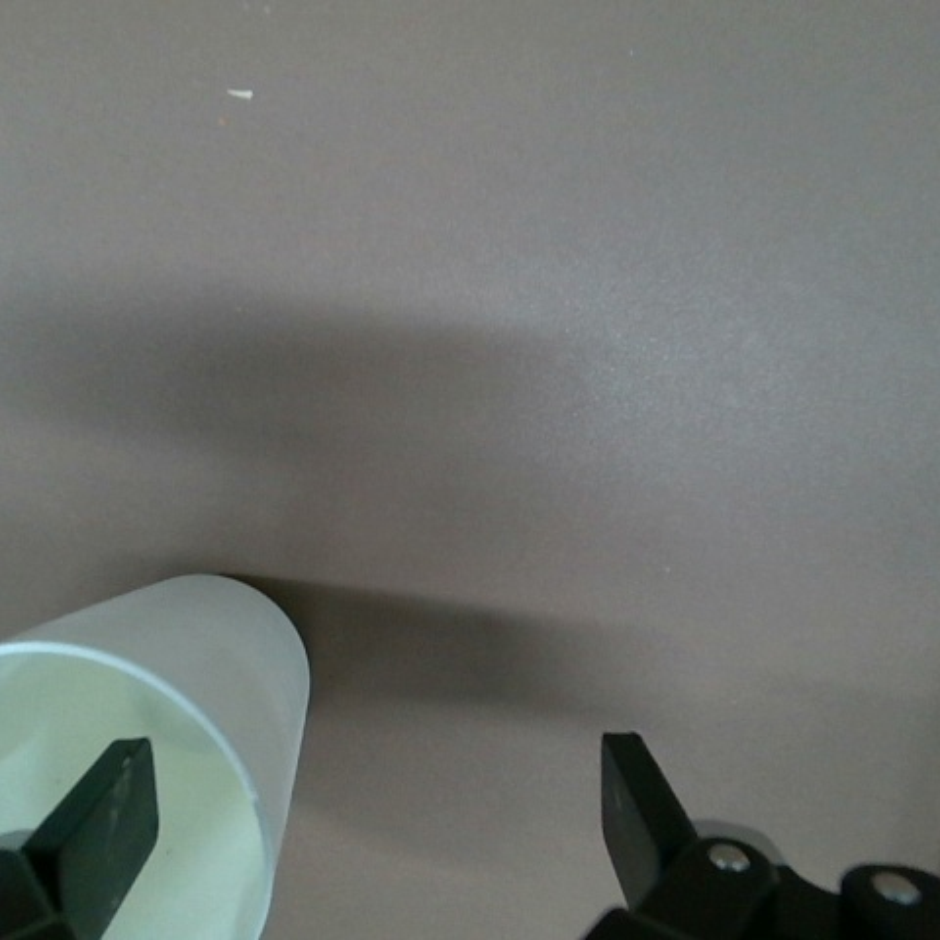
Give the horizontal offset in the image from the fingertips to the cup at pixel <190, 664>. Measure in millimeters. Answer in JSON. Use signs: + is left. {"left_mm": 34}
